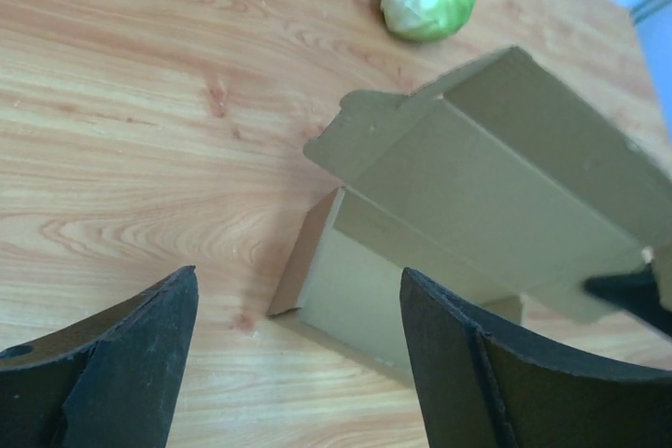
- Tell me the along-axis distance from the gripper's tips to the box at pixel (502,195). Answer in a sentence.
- Projected onto the approach axis, the distance from the fingertips to the box comes to 3.4 inches.
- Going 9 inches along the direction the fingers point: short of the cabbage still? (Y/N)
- Y
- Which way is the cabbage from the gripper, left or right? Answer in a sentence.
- Relative to the gripper, the cabbage is on the right.
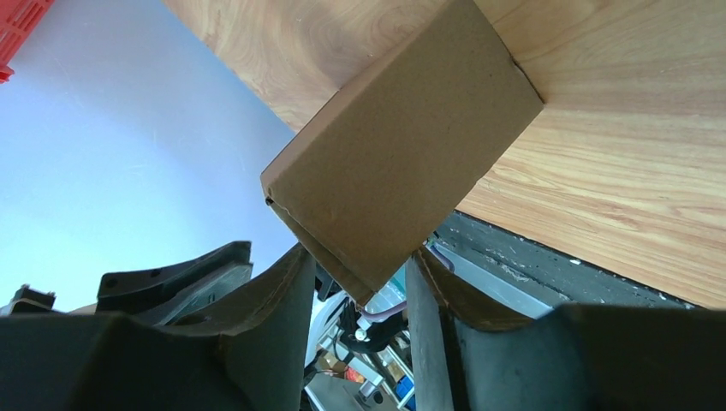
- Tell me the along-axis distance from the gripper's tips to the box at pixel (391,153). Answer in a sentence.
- Projected onto the approach axis, the distance from the fingertips to the box comes to 0.4 inches.
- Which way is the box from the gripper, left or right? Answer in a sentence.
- Relative to the gripper, the box is on the right.
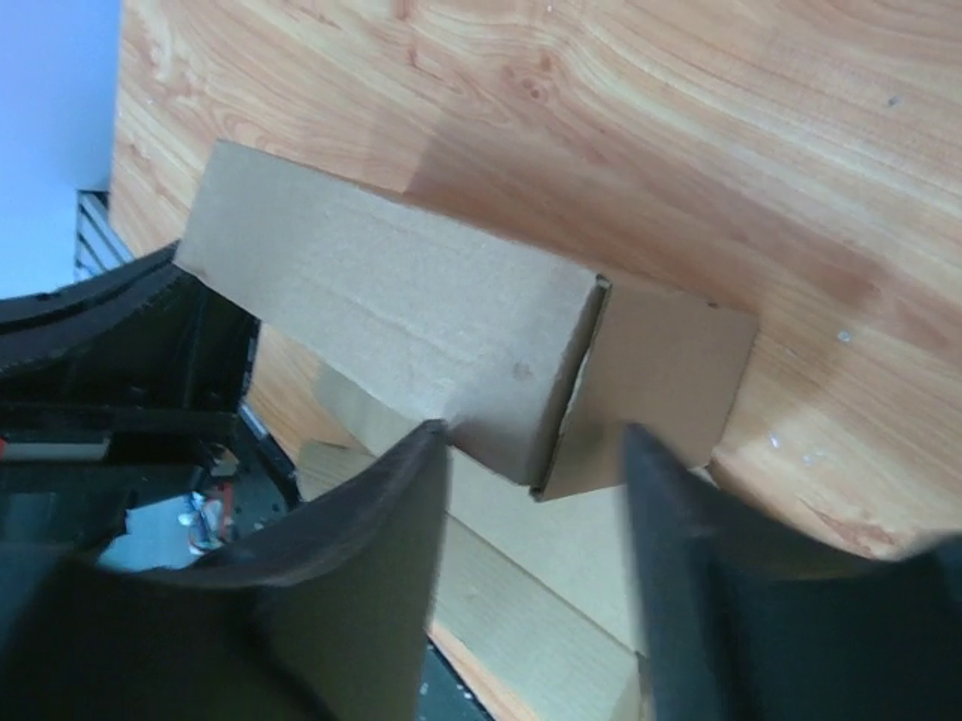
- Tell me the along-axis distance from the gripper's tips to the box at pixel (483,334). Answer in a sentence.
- Projected onto the approach axis, the distance from the fingertips to the box comes to 0.4 inches.
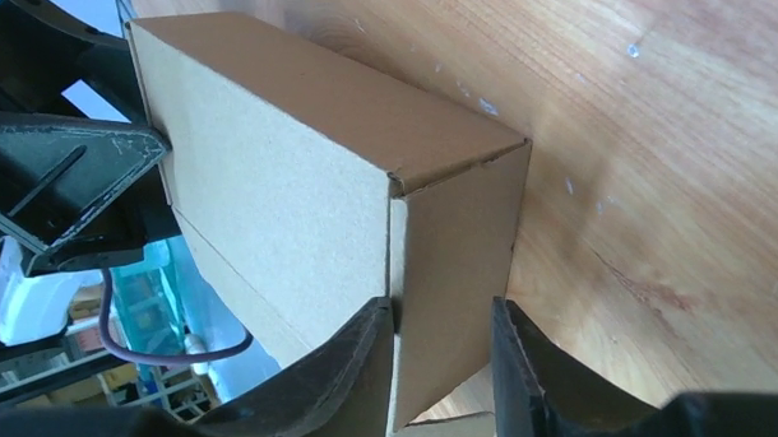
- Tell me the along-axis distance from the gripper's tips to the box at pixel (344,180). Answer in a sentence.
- Projected onto the approach axis, the distance from the fingertips to the box at pixel (344,180) comes to 1.0 inches.
